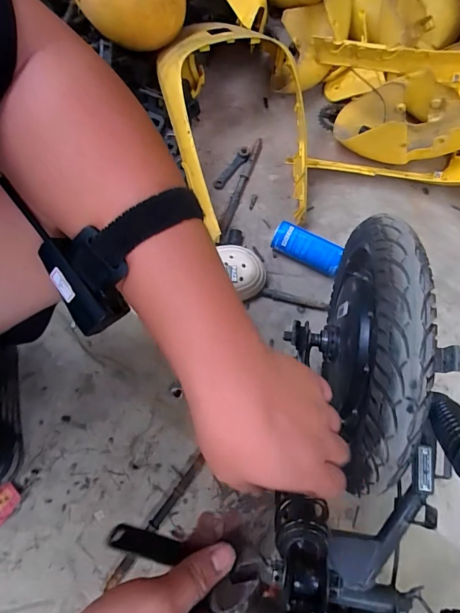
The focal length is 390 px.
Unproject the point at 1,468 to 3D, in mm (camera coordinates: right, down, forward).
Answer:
(-365, 256, 679)

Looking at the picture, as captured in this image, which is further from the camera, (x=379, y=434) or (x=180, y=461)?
(x=180, y=461)

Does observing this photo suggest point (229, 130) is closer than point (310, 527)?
No

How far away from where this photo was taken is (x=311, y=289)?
807 mm

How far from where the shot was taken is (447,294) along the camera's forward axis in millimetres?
788

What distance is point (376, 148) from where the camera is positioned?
81.2cm

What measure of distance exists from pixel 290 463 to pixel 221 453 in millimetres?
44

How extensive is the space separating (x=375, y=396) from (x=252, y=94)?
0.83m

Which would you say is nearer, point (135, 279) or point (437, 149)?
point (135, 279)

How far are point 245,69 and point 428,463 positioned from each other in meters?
0.96

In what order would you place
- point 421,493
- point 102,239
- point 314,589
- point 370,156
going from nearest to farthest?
1. point 102,239
2. point 314,589
3. point 421,493
4. point 370,156

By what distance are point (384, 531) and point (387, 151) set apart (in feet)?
2.37

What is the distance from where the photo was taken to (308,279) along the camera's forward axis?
816mm

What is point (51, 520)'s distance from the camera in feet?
2.38

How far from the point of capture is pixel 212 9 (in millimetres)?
911

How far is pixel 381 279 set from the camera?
42.0 cm

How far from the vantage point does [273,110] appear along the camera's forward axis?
0.91m

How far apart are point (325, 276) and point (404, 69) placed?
52.6 centimetres

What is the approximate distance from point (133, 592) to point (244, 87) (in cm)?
100.7

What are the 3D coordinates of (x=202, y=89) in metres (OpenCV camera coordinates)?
(-0.066, -0.531, 0.909)

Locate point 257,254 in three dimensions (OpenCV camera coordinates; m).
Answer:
(0.061, -0.114, 0.823)

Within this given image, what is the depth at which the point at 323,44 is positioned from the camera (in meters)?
0.79

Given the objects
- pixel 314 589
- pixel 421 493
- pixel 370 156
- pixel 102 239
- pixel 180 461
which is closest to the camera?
pixel 102 239
